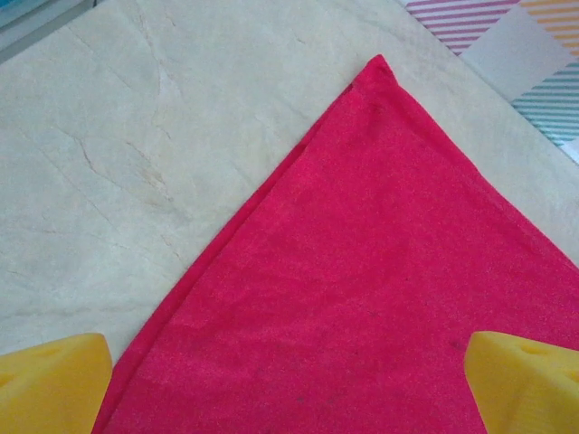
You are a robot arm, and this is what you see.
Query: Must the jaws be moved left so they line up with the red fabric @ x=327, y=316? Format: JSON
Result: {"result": false}
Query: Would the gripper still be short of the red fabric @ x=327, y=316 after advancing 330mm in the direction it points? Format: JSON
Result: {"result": false}
